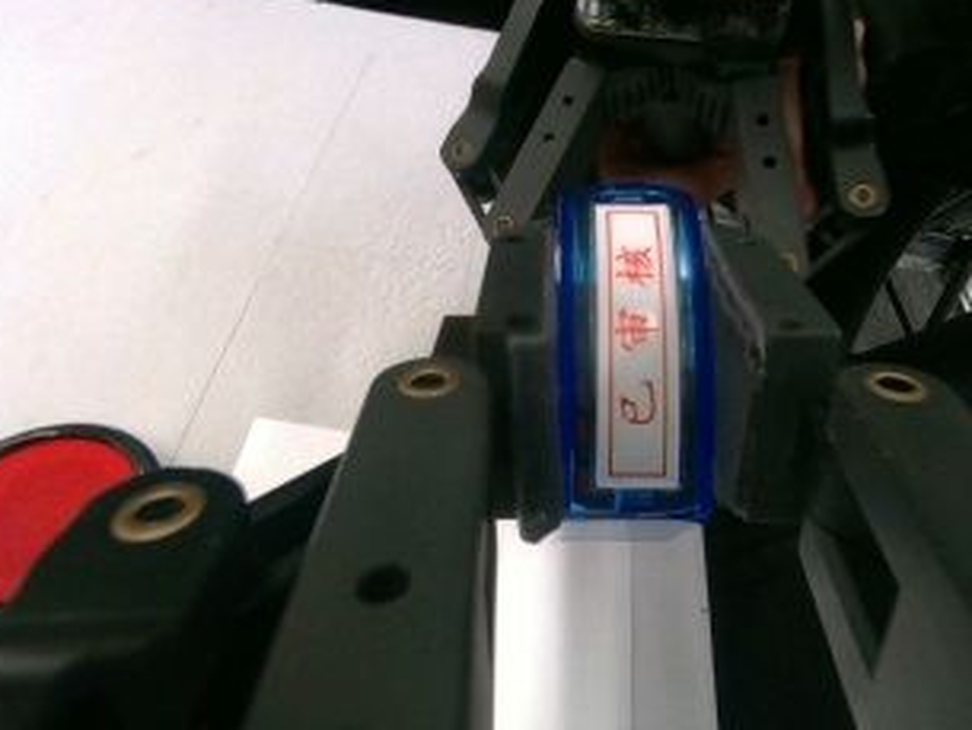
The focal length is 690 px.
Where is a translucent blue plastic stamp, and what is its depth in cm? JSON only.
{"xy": [635, 352], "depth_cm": 8.8}
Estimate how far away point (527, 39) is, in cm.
17.5
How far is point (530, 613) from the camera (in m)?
0.237
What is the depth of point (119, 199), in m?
0.328
